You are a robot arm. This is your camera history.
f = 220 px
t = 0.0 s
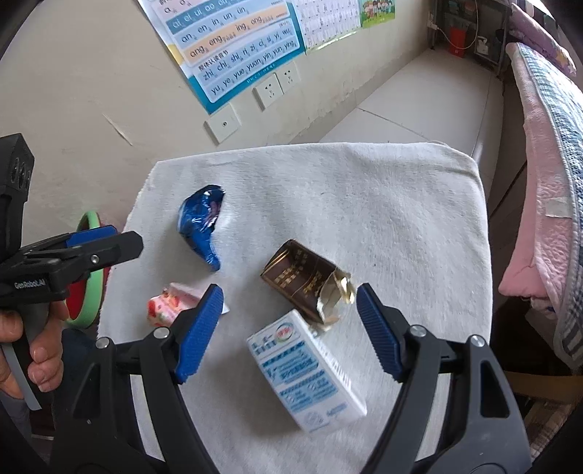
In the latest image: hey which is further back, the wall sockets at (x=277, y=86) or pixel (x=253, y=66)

the wall sockets at (x=277, y=86)

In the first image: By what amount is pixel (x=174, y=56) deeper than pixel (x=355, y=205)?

9.7 cm

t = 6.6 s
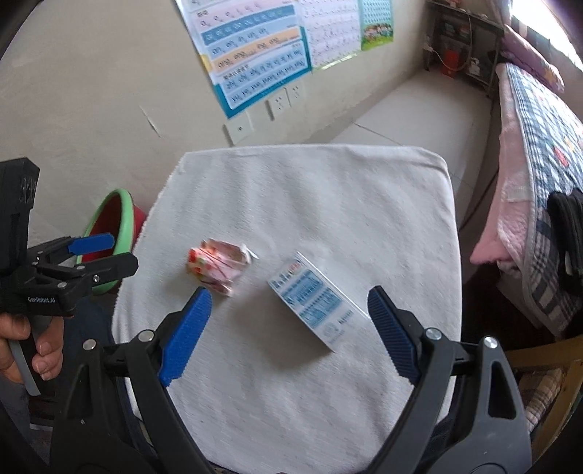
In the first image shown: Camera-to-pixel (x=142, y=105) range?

35.9 cm

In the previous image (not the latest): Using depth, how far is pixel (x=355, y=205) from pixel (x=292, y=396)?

19.7 cm

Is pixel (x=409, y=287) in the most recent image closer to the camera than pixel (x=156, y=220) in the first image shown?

yep

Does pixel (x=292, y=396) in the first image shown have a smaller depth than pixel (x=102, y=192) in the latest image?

yep

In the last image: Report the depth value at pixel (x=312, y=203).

32.9 cm

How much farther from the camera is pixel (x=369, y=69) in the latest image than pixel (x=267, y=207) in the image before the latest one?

65.7 cm

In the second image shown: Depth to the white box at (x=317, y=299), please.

22.4 cm

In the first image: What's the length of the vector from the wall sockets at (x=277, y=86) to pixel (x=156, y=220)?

54.0 cm

